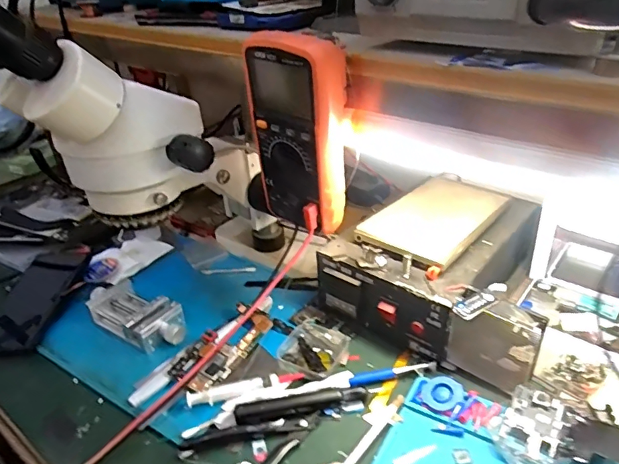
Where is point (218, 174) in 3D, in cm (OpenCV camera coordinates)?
(-10.0, -6.3, 53.2)

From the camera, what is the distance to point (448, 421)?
0.422 meters

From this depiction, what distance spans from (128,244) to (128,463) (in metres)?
0.375

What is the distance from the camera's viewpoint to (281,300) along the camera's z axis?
0.597m

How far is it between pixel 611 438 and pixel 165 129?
1.523 feet

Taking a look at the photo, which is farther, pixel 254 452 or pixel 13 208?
pixel 13 208

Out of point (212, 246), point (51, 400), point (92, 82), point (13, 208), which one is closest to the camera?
point (92, 82)

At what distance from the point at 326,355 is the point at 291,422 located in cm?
8.4

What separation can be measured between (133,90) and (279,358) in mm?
295

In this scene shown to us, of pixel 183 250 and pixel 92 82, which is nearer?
pixel 92 82

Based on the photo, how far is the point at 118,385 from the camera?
0.499 meters

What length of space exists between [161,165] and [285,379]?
0.787ft

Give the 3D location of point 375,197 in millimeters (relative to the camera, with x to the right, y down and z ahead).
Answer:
(105, -55, 744)

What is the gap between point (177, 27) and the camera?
0.560m

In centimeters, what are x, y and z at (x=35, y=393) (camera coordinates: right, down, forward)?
(-27.8, 16.5, 50.9)

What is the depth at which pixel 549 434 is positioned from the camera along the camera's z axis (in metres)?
0.387

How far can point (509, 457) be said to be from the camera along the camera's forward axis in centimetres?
38.4

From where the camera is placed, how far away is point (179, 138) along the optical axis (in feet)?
1.458

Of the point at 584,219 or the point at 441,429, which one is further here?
the point at 584,219

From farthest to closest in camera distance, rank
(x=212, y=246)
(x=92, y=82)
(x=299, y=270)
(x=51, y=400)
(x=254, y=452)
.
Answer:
(x=212, y=246) > (x=299, y=270) > (x=51, y=400) > (x=254, y=452) > (x=92, y=82)

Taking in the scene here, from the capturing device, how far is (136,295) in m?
0.599

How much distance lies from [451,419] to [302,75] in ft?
1.074

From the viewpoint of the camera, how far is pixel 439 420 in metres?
0.425
